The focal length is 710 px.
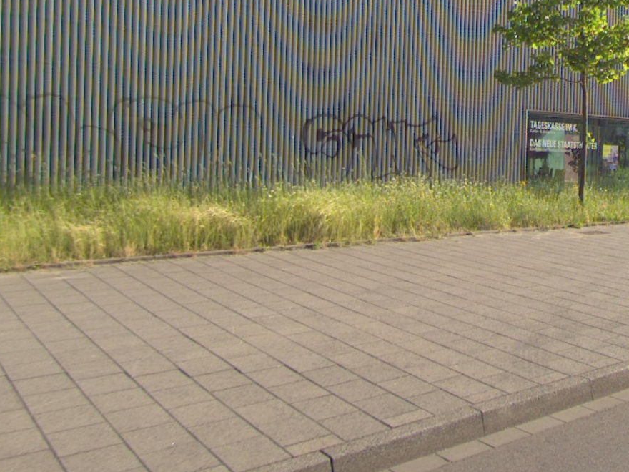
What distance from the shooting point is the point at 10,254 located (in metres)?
8.04

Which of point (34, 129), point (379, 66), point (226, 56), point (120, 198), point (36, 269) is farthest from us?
point (379, 66)

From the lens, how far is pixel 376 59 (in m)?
18.6

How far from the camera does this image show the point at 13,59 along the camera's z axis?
49.1ft

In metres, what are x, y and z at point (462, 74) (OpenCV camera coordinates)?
(4.26, -4.46, 19.88)

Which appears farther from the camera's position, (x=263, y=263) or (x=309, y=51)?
(x=309, y=51)

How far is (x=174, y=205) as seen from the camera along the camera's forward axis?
9.22 meters

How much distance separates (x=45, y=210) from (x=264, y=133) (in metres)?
8.13

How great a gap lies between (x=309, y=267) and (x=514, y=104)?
14.8m

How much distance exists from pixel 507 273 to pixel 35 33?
11453 mm

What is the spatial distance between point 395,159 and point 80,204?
10781 mm

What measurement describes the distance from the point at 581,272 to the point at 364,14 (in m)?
12.1

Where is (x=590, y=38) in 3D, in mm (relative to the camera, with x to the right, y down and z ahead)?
(6134, -4228, 14842)

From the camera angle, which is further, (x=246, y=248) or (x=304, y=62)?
(x=304, y=62)

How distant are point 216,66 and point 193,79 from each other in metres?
0.62

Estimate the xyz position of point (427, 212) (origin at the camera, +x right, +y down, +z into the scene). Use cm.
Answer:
(182, -36, 1138)

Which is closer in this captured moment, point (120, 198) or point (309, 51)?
point (120, 198)

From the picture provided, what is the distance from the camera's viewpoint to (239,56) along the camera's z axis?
55.7 ft

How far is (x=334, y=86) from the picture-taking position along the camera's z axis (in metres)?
18.1

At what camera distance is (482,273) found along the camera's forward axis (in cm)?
789

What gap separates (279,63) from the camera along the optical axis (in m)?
17.4

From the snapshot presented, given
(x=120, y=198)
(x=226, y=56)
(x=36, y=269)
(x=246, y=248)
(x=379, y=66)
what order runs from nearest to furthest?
(x=36, y=269) < (x=246, y=248) < (x=120, y=198) < (x=226, y=56) < (x=379, y=66)

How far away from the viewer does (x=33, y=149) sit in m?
15.4
